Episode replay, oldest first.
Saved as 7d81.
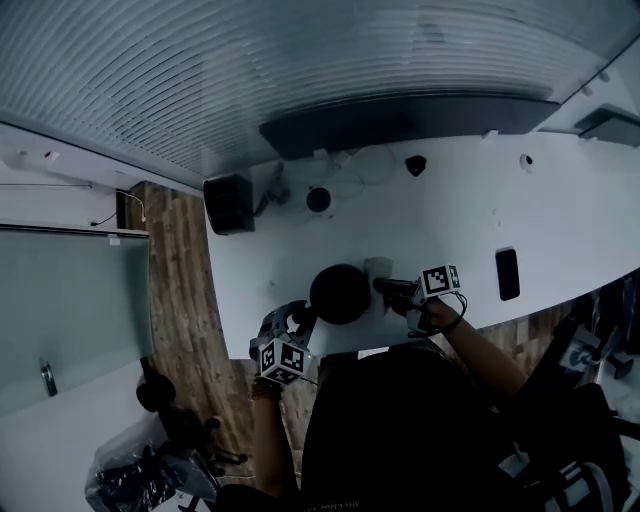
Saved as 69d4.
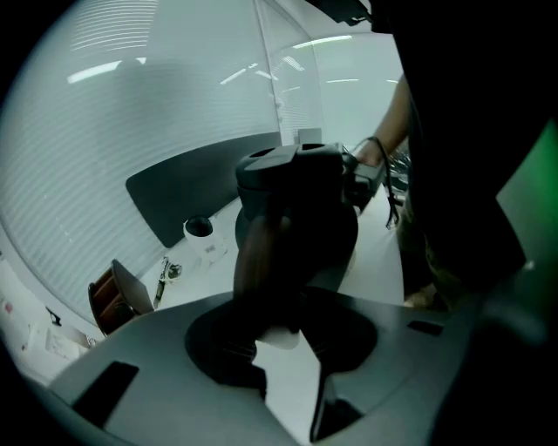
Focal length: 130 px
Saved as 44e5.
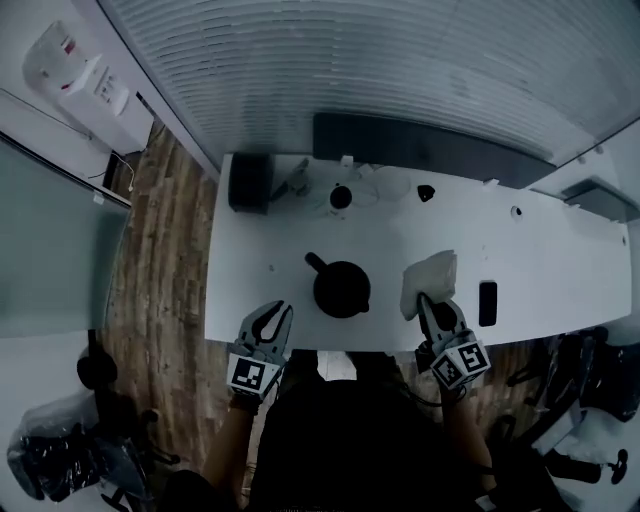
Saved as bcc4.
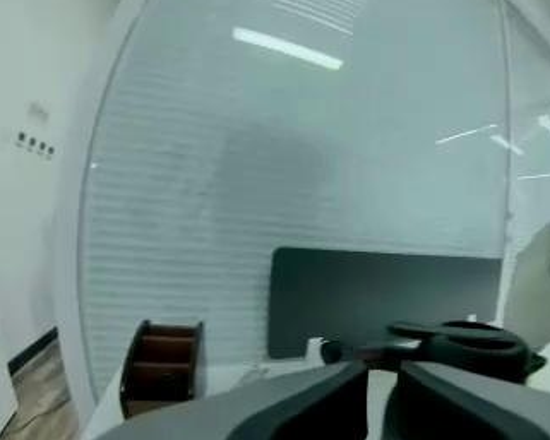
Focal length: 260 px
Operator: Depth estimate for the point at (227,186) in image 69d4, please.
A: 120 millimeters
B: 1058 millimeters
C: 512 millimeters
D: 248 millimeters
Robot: C
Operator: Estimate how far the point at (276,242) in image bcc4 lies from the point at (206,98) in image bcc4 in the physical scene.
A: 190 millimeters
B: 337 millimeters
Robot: B
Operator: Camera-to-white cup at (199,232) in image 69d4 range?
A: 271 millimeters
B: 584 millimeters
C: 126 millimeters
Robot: A
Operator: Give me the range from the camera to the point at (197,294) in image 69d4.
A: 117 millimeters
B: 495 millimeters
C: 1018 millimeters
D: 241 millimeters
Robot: D
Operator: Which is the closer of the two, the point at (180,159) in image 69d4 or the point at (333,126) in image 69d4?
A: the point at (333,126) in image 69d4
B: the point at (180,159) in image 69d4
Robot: B
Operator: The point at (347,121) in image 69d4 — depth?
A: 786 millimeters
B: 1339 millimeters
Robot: B
